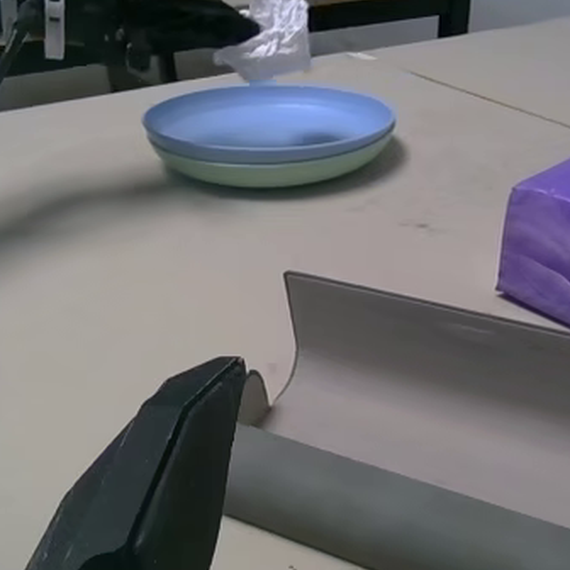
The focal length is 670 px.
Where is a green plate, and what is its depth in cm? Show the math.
Pixel: (265, 172)
Endpoints: (175, 169), (371, 159)
Apparent span = sqrt((371 - 175)^2 + (169 - 159)^2) = 196 px
True span ≈ 14.2 cm
Depth = focal length * true span / apparent span = 670 * 14.2 / 196 = 48.5 cm
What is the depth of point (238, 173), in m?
0.452
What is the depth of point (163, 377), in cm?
30.1
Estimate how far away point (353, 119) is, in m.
0.569
